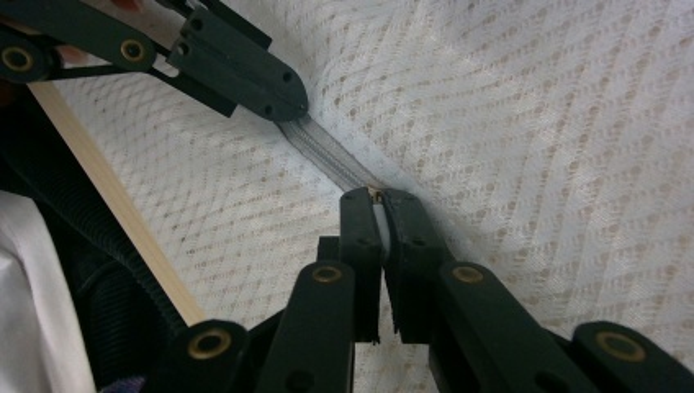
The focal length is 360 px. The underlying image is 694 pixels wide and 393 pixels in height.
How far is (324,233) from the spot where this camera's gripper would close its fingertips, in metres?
0.017

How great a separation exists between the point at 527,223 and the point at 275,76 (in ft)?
0.289

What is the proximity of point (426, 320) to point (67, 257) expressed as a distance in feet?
0.710

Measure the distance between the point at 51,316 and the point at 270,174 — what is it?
0.145 meters

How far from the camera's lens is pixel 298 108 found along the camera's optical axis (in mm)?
120

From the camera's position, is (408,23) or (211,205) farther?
(211,205)

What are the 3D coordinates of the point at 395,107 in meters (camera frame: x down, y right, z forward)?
(-0.029, 0.016, 0.116)

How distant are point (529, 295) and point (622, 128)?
2.05 inches

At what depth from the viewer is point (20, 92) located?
0.206 meters

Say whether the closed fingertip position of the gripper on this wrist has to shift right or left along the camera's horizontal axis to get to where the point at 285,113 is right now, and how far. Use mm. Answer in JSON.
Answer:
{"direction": "left", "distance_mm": 29}

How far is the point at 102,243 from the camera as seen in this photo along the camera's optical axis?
0.162 meters

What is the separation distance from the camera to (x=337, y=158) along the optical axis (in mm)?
126

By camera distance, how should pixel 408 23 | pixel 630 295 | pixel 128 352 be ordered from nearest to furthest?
1. pixel 630 295
2. pixel 408 23
3. pixel 128 352

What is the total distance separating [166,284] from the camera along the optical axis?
14.8cm

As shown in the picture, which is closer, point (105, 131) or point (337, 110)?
point (337, 110)

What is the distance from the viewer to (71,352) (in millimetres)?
172

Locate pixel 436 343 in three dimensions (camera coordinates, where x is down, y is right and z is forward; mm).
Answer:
(29, 18, 70)

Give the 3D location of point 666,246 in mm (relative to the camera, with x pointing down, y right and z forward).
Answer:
(13, 82, 90)

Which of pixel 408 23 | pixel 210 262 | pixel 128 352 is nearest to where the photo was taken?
pixel 408 23

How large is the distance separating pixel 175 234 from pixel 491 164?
0.407 feet

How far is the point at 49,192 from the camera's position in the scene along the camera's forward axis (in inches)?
6.94

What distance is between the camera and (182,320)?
14.9 cm

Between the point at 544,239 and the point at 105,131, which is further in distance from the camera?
the point at 105,131

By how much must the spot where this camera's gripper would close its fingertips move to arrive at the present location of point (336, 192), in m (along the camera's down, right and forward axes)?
(-0.008, -0.012, 0.013)

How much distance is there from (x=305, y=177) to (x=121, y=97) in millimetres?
98

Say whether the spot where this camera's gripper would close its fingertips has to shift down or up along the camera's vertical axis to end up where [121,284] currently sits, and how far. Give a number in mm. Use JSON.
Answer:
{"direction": "down", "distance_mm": 42}

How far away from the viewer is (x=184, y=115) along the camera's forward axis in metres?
0.146
